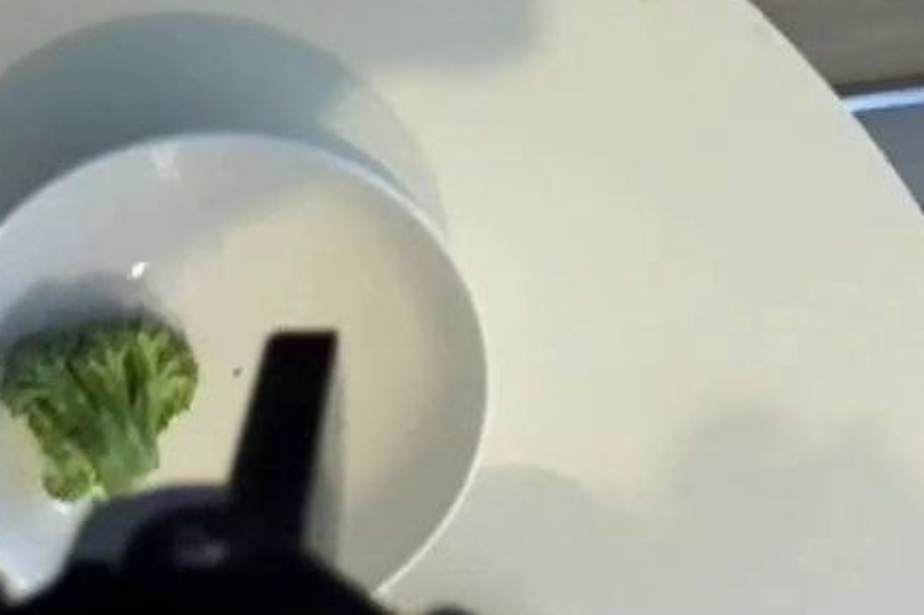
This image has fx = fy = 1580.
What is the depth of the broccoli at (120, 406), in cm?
52.0
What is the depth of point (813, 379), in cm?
61.8
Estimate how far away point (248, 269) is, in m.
0.550
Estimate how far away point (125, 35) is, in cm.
52.4
